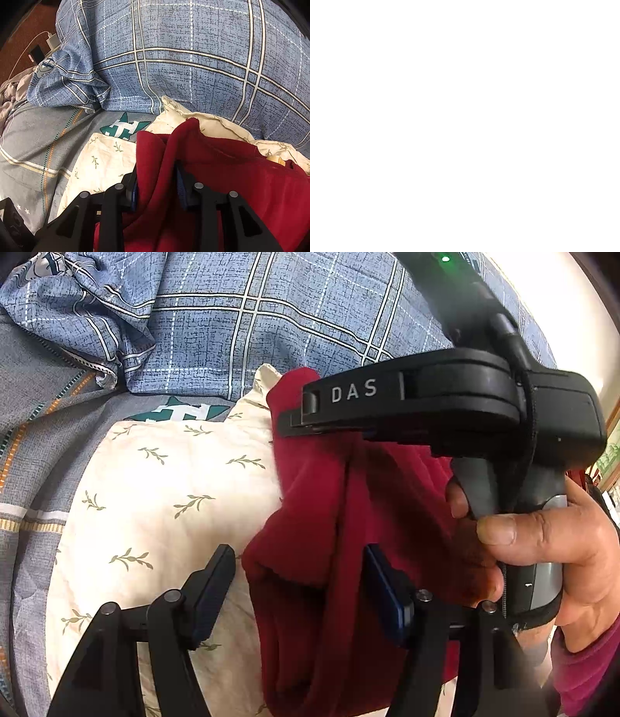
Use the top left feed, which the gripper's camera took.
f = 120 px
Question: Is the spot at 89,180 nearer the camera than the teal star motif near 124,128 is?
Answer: yes

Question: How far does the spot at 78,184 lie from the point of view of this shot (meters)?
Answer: 0.154 meters

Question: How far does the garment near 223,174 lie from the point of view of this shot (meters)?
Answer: 0.117 meters

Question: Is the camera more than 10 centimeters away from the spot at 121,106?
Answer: yes

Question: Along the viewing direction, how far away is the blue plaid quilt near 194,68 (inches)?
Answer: 4.7 inches

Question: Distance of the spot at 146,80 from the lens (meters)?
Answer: 0.160 meters

